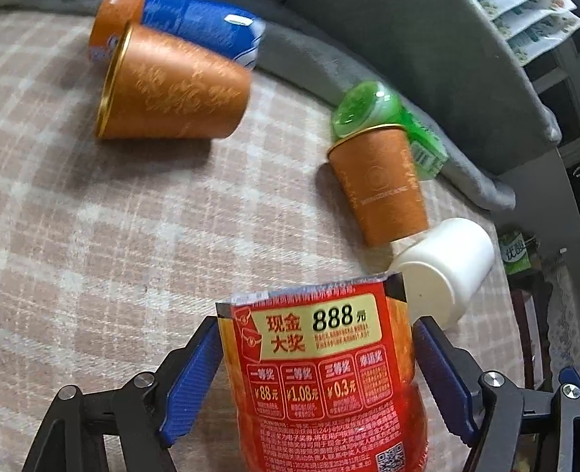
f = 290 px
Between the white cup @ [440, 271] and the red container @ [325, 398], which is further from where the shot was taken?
The white cup
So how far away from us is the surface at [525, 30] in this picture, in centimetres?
32.2 cm
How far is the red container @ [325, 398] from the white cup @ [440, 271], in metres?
0.143 m
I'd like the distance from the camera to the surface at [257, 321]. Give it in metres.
0.085 m
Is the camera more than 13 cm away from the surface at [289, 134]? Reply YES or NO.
YES
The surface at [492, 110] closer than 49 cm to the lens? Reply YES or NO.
YES
